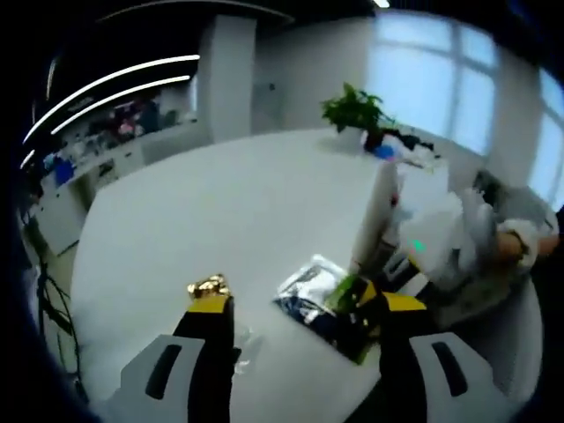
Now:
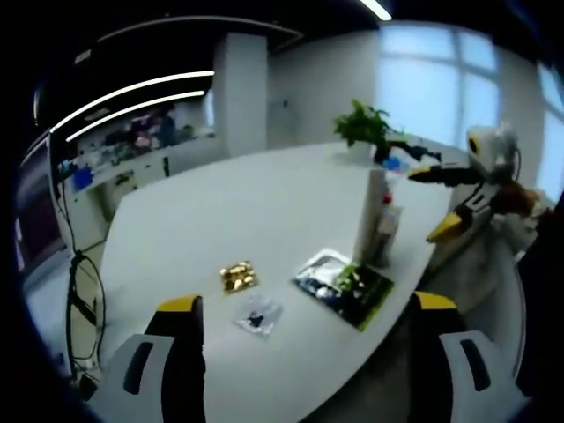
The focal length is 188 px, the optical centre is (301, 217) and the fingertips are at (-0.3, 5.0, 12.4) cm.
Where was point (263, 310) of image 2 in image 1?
[241, 341]
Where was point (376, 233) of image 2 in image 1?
[380, 243]
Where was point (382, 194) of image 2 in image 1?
[387, 194]
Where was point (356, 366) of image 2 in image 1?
[352, 407]
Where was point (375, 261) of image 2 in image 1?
[374, 273]
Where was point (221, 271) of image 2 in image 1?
[190, 288]
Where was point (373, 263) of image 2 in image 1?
[370, 274]
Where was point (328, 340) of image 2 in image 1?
[318, 378]
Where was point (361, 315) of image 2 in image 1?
[359, 345]
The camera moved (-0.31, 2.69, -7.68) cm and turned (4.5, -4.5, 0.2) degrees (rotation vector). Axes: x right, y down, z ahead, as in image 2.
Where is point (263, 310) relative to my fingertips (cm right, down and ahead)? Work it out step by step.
Same point in image 1: (241, 341)
Lens distortion: too large to triangulate
Estimated depth ~ 26.0 cm
Right of the camera ~ -5.8 cm
Down from the camera ~ 14.5 cm
From the fingertips = (right, down, depth) - fingertips = (-5.8, 14.5, 26.0) - (-0.3, 5.0, 12.4) = (-5.5, 9.5, 13.6) cm
Is that point where the fingertips would close? no
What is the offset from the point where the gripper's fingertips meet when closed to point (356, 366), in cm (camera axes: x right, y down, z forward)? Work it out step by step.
Same point in image 1: (352, 407)
Lens distortion: too large to triangulate
Estimated depth ~ 17.9 cm
Right of the camera ~ 7.2 cm
Down from the camera ~ 19.4 cm
From the fingertips = (right, down, depth) - fingertips = (7.2, 19.4, 17.9) - (-0.3, 5.0, 12.4) = (7.5, 14.4, 5.5) cm
Is that point where the fingertips would close? no
